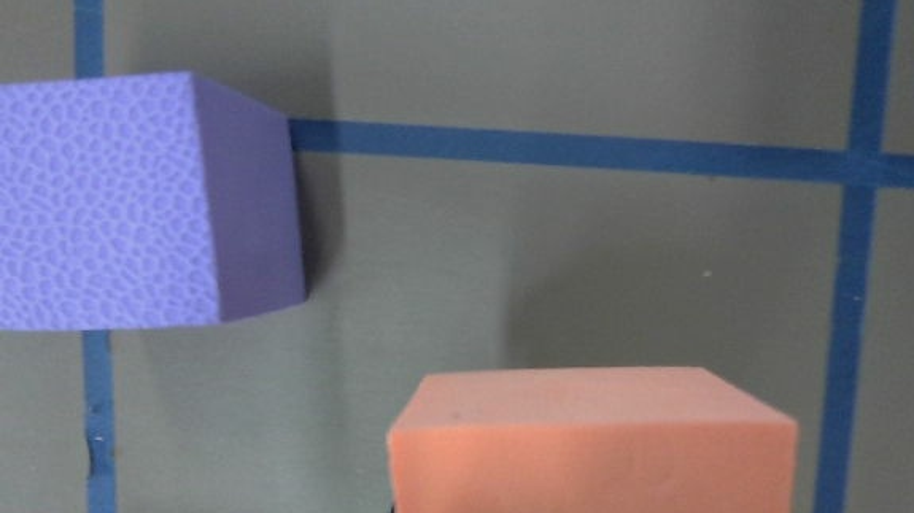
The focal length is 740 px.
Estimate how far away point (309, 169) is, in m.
0.233
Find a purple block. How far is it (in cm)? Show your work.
Pixel: (150, 196)
Edge pixels: (144, 76), (153, 326)
Size in pixels = sqrt((153 - 144)^2 + (326 - 76)^2) = 250 px
Actual size: about 5.8 cm
Distance = focal length * actual size / size in pixels = 740 * 5.8 / 250 = 17.2 cm
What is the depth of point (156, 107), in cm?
17.0
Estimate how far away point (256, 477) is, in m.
0.249
